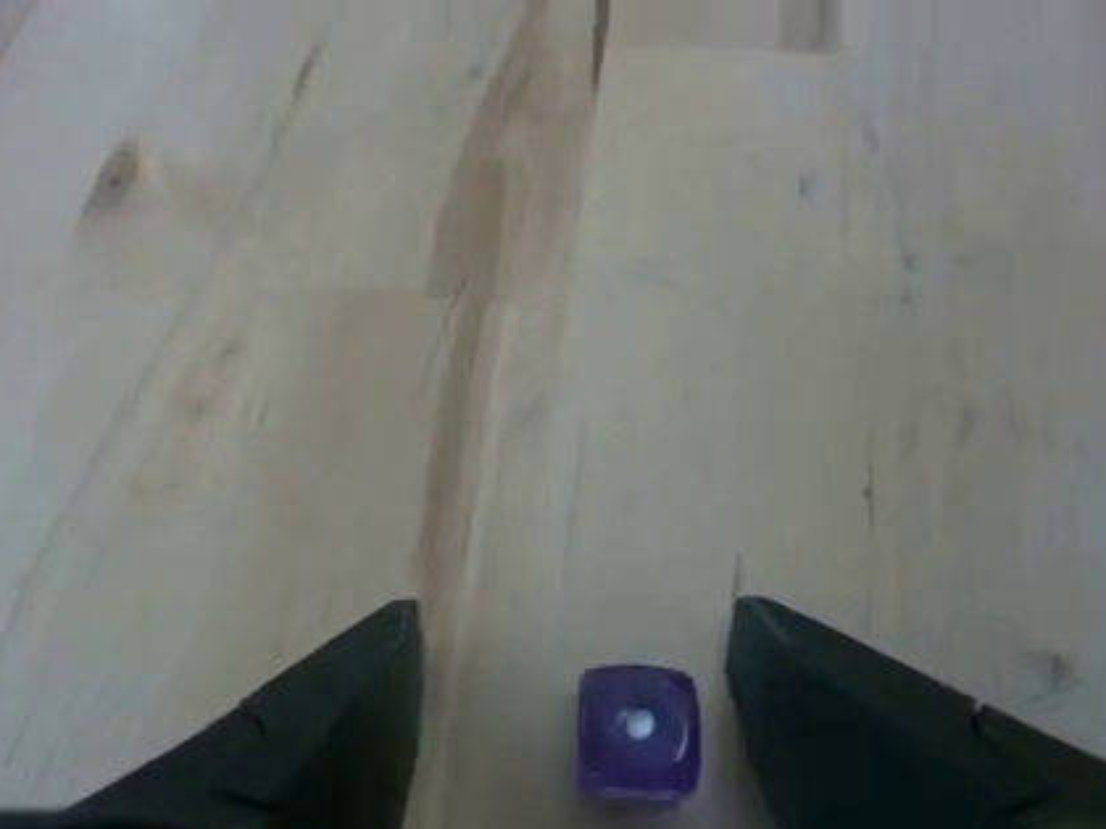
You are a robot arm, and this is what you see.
Q1. Jaw opening for the tiny purple die at pixel x=638, y=698?
a: 0.5 in
b: 0.9 in
A1. a

Q2. Camera distance of the tiny purple die at pixel x=638, y=698?
a: 3.6 in
b: 1.7 in
A2. a

